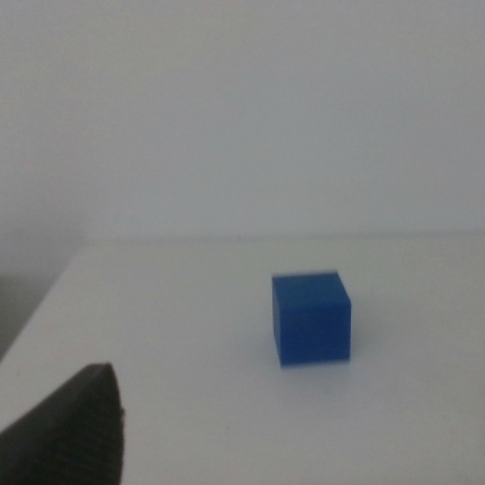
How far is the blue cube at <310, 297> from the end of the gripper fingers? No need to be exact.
The gap is 0.33 meters.
